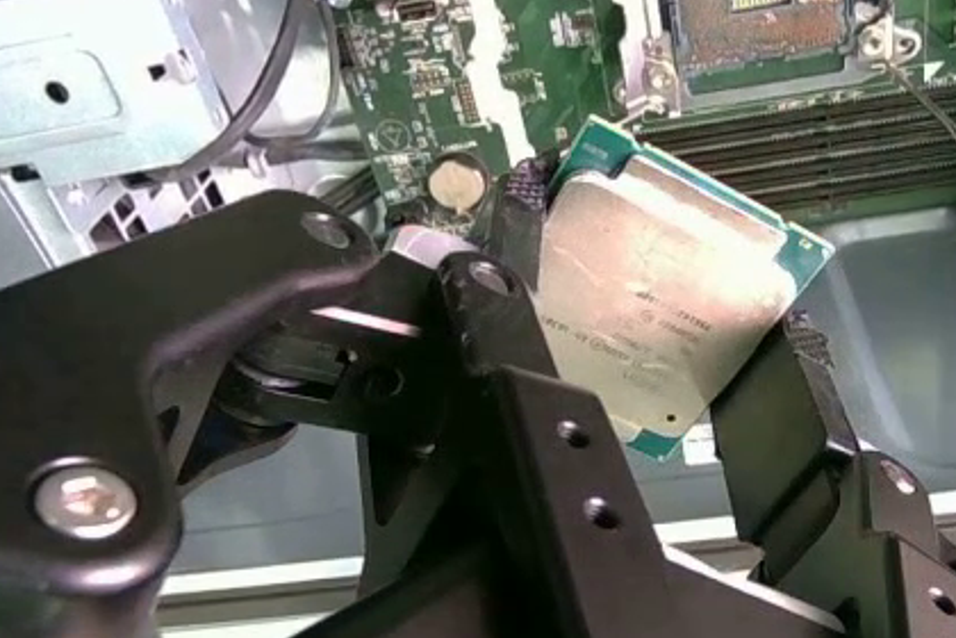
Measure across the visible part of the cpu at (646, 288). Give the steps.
Actual size ≈ 4.2 cm
Edges: (542, 219), (748, 357)
Size in the image = √((748 − 542)² + (357 − 219)²) = 248 px
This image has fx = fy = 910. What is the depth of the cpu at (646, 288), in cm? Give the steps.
Distance from the camera = focal length × actual size ÷ size in the image = 910 × 4.2 ÷ 248 = 15.4 cm
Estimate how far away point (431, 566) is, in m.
0.078
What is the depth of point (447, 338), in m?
0.106
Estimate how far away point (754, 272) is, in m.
0.147
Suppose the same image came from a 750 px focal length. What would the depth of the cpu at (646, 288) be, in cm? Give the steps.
Distance from the camera = focal length × actual size ÷ size in the image = 750 × 4.2 ÷ 248 = 12.7 cm
